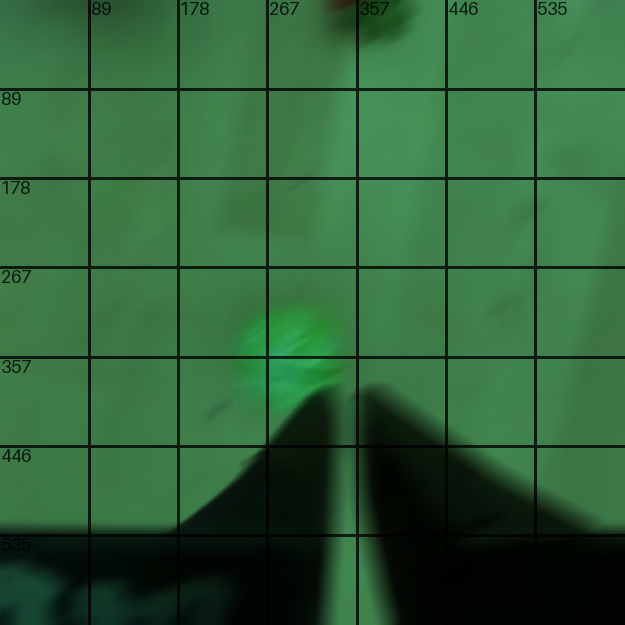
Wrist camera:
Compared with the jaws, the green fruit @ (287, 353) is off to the left.
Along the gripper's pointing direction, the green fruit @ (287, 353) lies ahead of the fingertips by 0.133 m.
